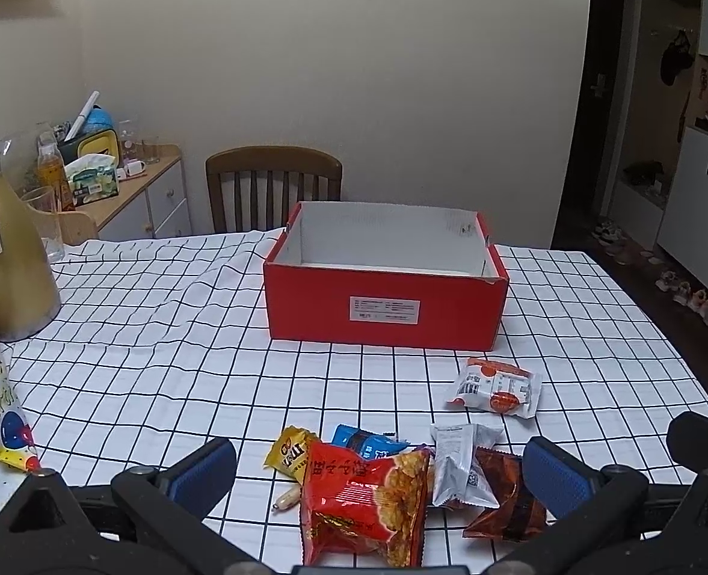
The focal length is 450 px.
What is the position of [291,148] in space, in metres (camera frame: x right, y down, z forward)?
(-0.191, -0.423, 1.312)

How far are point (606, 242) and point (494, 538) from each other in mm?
2846

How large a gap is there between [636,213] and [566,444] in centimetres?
284.2

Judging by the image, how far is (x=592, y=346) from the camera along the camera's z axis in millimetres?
555

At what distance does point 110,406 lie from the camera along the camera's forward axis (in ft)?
1.47

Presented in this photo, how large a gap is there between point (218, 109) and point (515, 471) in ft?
4.34

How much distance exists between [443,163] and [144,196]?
90.7 centimetres

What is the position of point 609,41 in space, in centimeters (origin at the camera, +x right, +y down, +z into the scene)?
(175.2, -180.6, 246.1)

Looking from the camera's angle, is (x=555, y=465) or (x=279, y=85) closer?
(x=555, y=465)

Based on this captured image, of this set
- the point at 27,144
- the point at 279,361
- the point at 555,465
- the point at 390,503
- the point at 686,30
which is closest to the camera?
the point at 555,465

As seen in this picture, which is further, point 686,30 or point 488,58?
point 686,30

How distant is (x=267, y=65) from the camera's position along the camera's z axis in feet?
4.04

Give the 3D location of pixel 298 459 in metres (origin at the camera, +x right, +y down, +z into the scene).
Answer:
(-0.048, 0.145, 0.361)

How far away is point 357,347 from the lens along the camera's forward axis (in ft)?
1.80

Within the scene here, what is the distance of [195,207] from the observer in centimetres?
145.3

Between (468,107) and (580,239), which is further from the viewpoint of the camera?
(580,239)

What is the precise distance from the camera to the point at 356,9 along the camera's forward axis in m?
1.15

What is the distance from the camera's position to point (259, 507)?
352 mm

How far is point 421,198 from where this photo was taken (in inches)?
57.78

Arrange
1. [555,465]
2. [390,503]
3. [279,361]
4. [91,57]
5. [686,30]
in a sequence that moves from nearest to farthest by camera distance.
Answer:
[555,465]
[390,503]
[279,361]
[91,57]
[686,30]

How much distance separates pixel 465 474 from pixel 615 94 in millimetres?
3292

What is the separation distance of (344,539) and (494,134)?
4.379 feet

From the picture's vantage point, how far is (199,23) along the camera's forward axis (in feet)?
3.76
